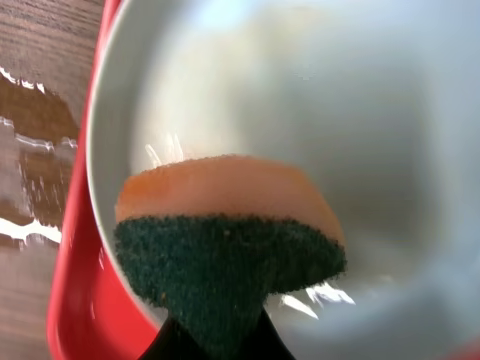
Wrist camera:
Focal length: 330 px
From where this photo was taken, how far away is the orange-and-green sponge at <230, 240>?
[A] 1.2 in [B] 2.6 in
B

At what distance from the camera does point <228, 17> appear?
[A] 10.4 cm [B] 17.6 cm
A

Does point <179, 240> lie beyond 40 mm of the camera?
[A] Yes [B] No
A

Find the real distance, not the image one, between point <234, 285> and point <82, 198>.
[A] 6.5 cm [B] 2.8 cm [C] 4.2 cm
A

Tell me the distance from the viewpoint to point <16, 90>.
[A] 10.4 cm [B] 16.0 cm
A

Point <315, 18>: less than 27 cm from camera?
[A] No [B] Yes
B

